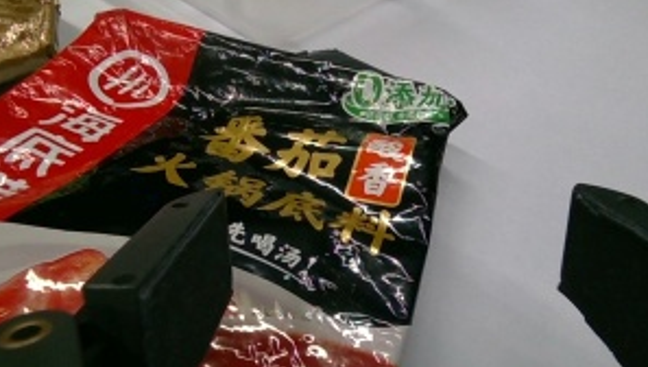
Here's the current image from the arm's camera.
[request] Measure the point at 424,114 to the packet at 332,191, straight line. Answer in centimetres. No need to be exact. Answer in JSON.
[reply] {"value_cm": 5}
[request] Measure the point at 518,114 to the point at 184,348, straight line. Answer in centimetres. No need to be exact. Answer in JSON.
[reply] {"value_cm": 20}
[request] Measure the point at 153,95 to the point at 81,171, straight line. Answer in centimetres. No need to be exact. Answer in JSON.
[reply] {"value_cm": 5}
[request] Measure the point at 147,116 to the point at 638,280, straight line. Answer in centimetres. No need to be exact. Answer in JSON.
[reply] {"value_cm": 15}
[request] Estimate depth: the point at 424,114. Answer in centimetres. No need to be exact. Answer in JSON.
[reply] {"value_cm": 17}
